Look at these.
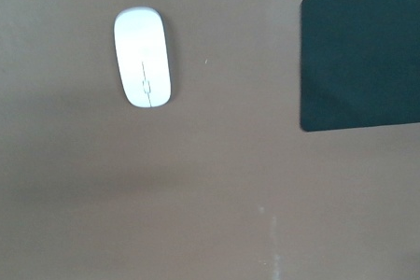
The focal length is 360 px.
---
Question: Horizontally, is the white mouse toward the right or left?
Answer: left

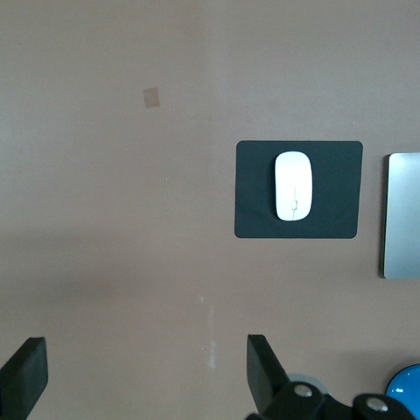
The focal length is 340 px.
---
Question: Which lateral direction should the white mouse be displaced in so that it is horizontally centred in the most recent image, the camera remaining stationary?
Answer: left

